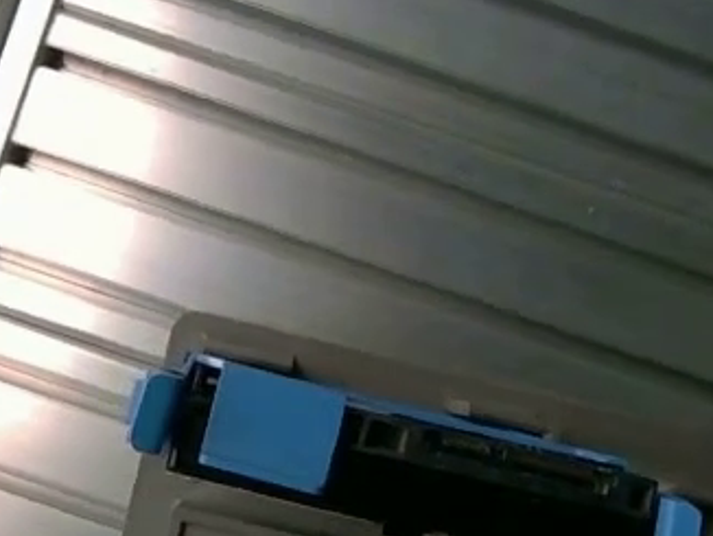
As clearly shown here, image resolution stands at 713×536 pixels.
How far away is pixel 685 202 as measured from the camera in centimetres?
34.5

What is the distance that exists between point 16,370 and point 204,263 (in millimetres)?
83

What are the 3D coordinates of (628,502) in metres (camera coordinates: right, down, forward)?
(0.056, 0.049, 0.178)

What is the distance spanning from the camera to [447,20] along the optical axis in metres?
0.35

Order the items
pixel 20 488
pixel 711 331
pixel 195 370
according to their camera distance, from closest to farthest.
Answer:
pixel 195 370, pixel 20 488, pixel 711 331

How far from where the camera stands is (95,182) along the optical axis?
331 millimetres

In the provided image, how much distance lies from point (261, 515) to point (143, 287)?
9.7 centimetres

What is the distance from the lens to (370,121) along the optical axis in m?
0.34

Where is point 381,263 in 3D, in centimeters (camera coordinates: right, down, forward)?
(0.9, -0.1, 33.4)

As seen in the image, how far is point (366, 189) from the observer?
13.27 inches

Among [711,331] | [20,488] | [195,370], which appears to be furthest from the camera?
[711,331]

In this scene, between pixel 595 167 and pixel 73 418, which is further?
pixel 595 167

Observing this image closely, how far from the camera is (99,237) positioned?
1.077ft

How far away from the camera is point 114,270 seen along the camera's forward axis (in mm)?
327

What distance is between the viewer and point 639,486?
179 millimetres

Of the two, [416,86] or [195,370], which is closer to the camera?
[195,370]

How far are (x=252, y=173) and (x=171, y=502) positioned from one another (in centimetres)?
12.8

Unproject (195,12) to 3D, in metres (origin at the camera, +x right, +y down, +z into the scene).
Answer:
(-0.062, -0.098, 0.340)

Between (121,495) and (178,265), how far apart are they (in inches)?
3.55

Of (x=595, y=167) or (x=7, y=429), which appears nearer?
(x=7, y=429)

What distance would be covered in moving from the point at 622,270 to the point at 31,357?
0.23m

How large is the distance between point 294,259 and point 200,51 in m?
0.09

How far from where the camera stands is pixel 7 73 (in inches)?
13.04
